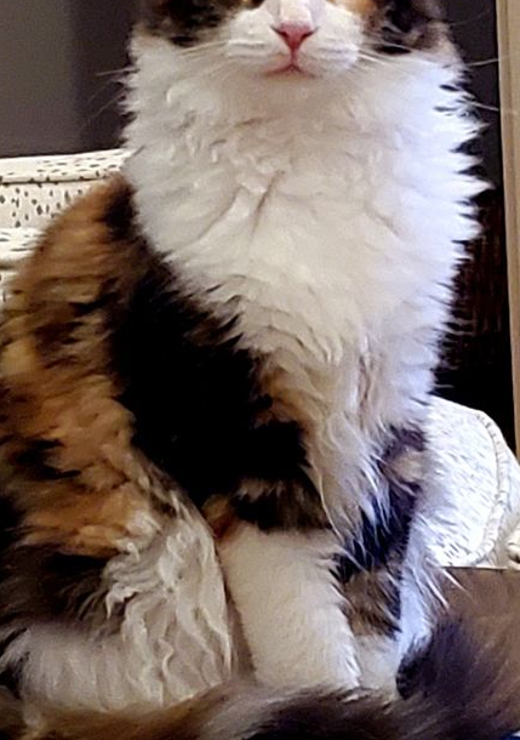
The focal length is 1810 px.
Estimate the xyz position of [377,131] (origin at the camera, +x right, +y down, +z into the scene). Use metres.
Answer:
(0.07, -0.13, 1.00)

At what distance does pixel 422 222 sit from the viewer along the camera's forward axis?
1.00m

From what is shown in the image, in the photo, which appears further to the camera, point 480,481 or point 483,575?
point 480,481

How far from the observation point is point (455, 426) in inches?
70.0

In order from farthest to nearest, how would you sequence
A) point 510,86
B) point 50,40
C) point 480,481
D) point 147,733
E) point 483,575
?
1. point 50,40
2. point 510,86
3. point 480,481
4. point 483,575
5. point 147,733

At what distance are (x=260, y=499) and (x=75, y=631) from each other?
0.12 metres

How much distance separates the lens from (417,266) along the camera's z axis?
38.9 inches

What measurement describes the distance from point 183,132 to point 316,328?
0.14 meters

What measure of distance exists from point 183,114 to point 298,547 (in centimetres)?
25

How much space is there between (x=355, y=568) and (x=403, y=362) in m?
0.12

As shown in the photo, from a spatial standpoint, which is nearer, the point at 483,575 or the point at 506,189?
the point at 483,575

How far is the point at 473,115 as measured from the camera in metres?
1.11

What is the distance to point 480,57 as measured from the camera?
3.63 meters

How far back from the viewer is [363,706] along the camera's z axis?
0.82m

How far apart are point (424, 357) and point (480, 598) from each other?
266mm

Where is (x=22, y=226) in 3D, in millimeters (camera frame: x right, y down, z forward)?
(-251, -151, 1906)

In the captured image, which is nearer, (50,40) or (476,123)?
(476,123)

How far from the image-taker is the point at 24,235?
162 cm

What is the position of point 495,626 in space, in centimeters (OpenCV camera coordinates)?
(15, 16, 114)

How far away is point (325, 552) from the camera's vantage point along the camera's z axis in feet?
3.11

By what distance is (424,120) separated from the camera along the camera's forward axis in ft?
3.36

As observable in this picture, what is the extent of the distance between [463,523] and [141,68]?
0.62m

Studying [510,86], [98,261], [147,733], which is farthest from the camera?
[510,86]
